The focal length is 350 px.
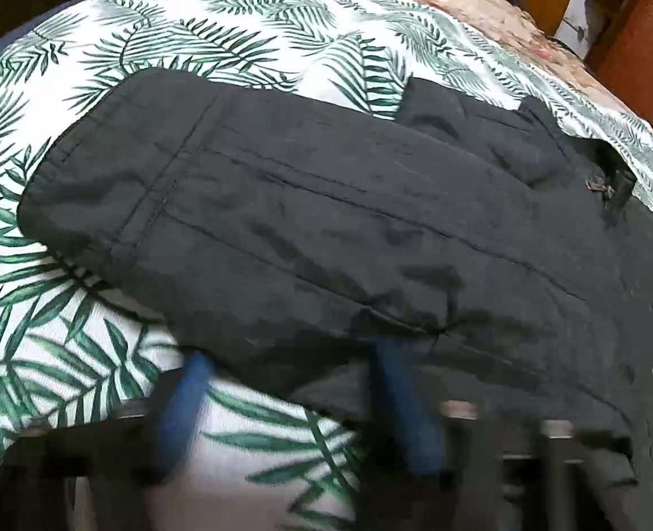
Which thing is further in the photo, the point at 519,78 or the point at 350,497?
the point at 519,78

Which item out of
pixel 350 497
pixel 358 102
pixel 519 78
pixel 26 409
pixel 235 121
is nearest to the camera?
pixel 26 409

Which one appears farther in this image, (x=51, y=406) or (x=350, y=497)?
(x=350, y=497)

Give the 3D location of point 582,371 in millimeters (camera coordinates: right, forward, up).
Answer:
(133, 138, -54)

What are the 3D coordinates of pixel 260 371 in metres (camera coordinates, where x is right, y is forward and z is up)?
(-0.021, 0.109, -0.034)

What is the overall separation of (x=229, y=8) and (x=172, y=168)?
0.822 feet

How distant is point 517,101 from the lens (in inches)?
12.82

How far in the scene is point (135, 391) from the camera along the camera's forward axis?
9.3 centimetres

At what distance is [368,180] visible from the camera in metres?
0.131

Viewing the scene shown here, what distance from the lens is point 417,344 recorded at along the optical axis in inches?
4.70

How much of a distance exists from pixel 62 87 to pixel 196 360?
188 mm

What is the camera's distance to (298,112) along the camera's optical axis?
0.141m

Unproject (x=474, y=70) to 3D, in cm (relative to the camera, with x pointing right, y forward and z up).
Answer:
(17.7, 33.3, 22.2)

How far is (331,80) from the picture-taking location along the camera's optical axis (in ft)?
0.636

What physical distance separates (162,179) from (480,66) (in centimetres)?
41.1

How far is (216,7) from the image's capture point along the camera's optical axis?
252mm

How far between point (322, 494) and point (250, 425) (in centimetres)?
3.4

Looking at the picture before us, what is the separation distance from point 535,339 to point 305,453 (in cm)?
10.6

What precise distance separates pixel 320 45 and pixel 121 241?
0.220 m

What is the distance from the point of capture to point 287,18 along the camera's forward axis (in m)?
0.258

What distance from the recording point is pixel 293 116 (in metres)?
0.139

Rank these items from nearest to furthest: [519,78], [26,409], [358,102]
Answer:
[26,409], [358,102], [519,78]

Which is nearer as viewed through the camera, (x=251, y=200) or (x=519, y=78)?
(x=251, y=200)
